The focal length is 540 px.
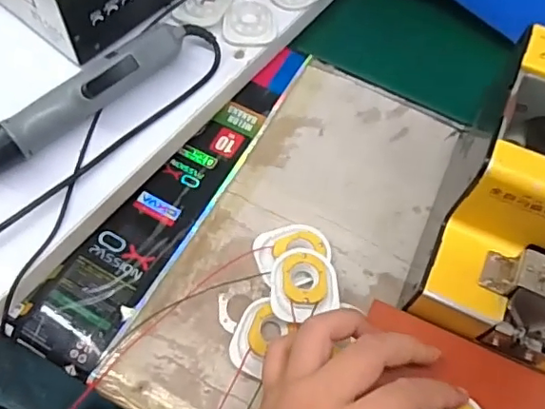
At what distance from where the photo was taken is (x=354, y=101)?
49.7 centimetres

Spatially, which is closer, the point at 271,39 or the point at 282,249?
the point at 282,249

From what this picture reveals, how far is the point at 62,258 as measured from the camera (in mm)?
405

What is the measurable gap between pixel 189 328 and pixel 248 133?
7.06 inches

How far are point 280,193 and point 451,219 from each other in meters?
0.149

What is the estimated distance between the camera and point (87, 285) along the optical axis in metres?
0.403

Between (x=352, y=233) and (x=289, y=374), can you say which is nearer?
(x=289, y=374)

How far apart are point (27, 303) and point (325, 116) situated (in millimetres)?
292

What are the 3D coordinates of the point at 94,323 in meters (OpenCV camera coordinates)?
(-0.129, 0.085, 0.387)

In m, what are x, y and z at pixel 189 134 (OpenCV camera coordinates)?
(-0.073, -0.062, 0.468)

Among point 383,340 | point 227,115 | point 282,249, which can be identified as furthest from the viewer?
point 227,115

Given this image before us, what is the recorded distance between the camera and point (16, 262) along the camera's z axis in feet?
1.240

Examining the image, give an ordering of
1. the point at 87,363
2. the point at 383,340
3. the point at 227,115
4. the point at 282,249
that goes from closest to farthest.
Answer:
the point at 383,340 < the point at 87,363 < the point at 282,249 < the point at 227,115

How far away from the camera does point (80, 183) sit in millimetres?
414

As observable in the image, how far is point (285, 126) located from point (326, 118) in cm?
3.8

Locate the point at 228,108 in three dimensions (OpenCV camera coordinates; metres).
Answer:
(-0.041, -0.088, 0.491)

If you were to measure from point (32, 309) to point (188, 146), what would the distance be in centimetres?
18.2

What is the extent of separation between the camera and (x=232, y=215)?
17.46 inches

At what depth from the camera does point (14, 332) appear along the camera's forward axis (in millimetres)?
387

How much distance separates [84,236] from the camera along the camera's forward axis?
0.415m

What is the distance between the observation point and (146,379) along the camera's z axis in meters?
0.377

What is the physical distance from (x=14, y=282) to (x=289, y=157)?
0.784 ft

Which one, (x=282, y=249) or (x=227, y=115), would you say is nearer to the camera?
(x=282, y=249)
